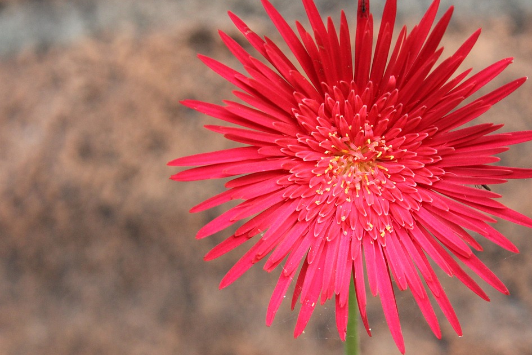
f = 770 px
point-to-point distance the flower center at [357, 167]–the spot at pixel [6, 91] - 13 centimetres.
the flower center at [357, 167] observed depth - 19 centimetres.
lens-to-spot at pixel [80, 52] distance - 24 centimetres.
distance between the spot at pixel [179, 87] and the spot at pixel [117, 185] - 4 centimetres.
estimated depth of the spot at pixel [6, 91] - 25 centimetres.
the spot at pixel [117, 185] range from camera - 25 centimetres.
